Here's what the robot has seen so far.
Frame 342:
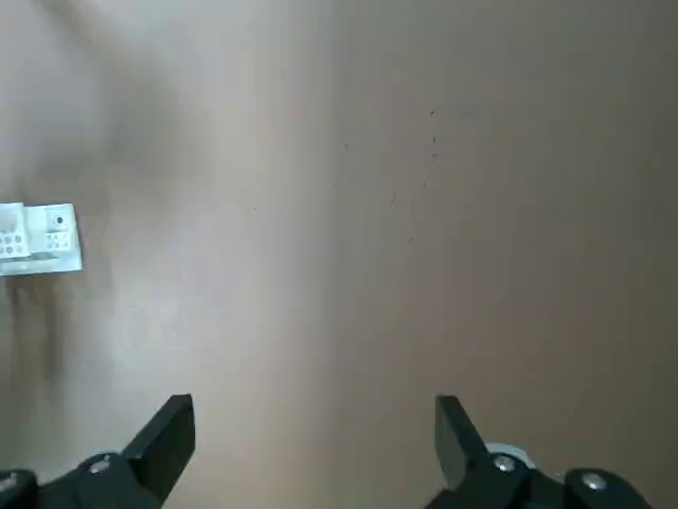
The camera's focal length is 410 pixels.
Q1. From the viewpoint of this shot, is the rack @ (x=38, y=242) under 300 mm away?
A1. no

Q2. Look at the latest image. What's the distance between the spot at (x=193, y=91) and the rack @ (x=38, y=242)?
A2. I get 324 mm.

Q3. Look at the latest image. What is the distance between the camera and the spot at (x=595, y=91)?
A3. 545 mm, roughly.

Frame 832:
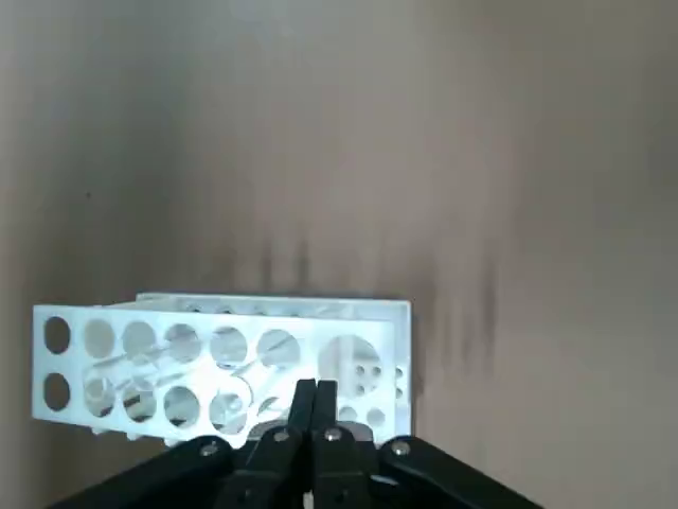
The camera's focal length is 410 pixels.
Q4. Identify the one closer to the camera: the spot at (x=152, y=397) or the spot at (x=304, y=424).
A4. Looks like the spot at (x=304, y=424).

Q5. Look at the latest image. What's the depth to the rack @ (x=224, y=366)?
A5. Estimated at 217 mm.

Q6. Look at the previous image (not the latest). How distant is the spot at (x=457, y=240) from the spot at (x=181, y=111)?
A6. Estimated: 434 mm.

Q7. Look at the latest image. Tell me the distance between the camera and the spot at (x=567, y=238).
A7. Somewhere near 264 mm.

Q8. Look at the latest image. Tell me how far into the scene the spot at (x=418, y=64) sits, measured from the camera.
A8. I'd estimate 287 mm.

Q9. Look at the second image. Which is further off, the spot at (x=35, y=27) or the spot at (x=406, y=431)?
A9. Looks like the spot at (x=35, y=27).

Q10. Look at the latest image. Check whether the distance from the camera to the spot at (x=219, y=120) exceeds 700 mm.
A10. no

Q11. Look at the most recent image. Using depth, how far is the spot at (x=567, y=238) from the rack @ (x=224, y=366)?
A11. Somewhere around 225 mm.

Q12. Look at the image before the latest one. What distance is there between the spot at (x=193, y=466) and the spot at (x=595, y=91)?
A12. Around 806 mm.

